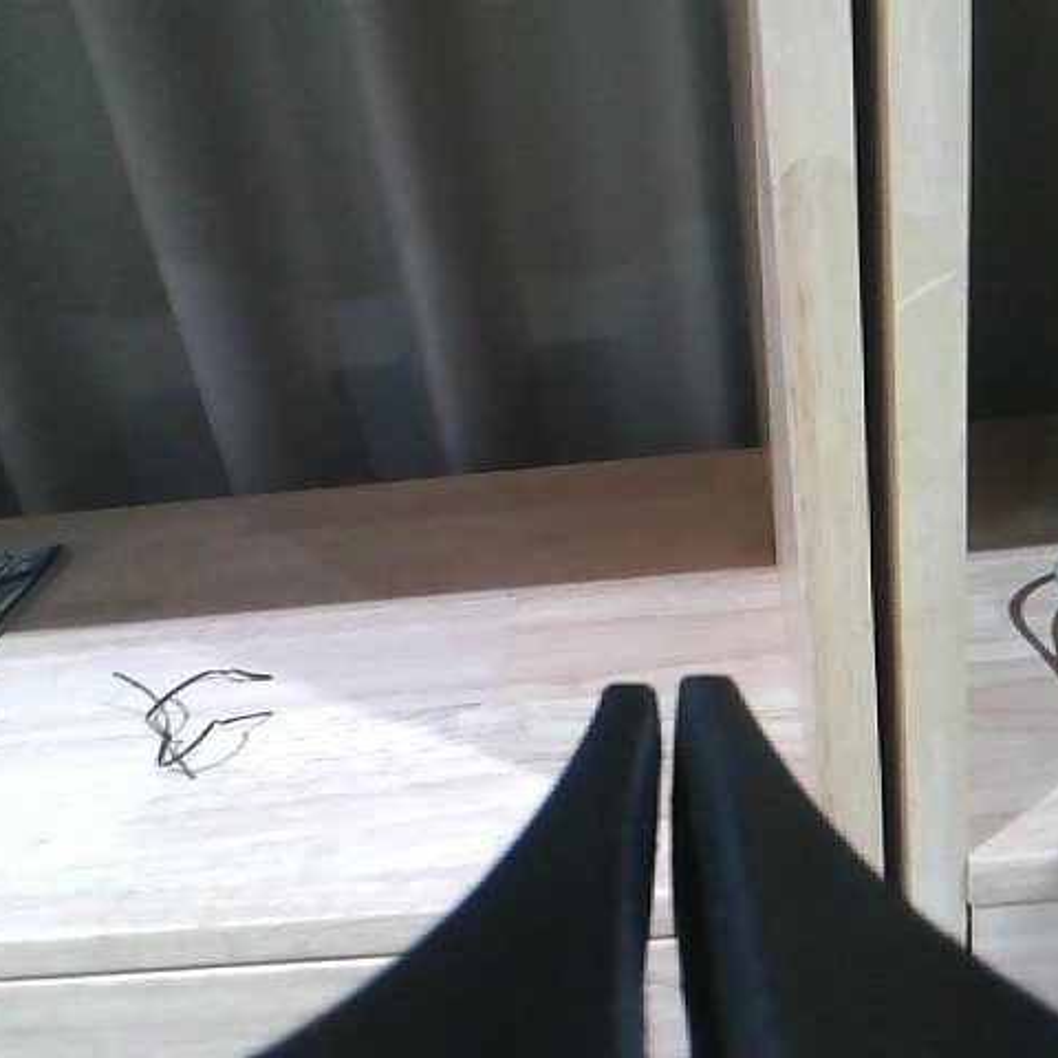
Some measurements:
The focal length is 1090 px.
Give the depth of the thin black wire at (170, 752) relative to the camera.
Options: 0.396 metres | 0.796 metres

0.396 metres

